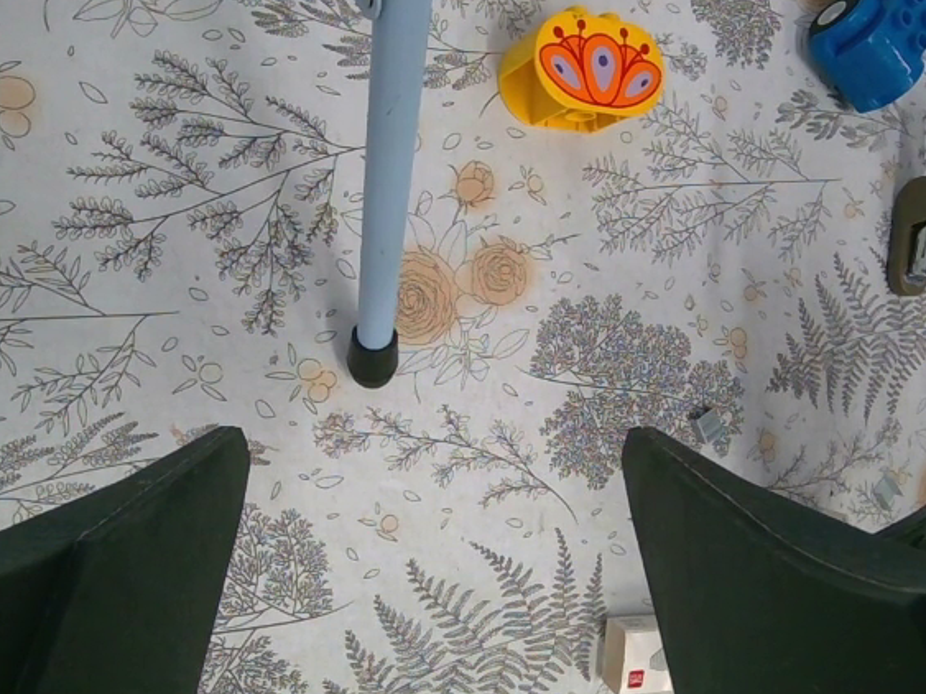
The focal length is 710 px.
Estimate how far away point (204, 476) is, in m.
0.12
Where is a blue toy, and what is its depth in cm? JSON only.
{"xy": [898, 0], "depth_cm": 35.4}
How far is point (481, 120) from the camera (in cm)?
30.1
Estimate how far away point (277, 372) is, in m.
0.27
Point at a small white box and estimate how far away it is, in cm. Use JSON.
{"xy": [632, 650], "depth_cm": 32.5}
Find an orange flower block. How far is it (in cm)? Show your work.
Pixel: (583, 69)
Edges: (505, 59), (662, 80)
Size in pixels = √((662 - 505)² + (80 - 59)²) = 158 px
Physical size ≈ 6.7 cm
Depth = focal length · physical size / size in pixels = 710 · 6.7 / 158 = 30.1 cm
